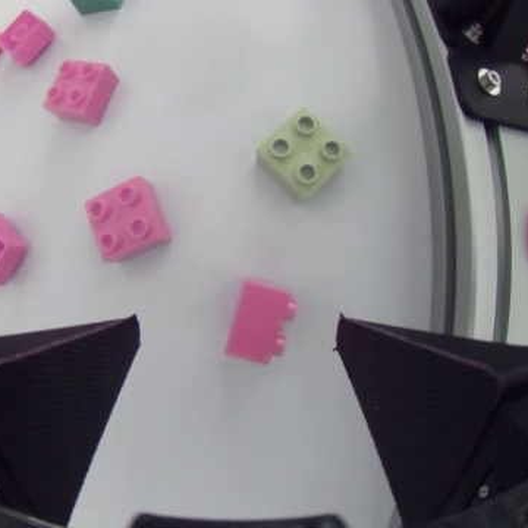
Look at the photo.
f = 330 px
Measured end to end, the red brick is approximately 1.3 inches.
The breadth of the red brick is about 0.8 inches.
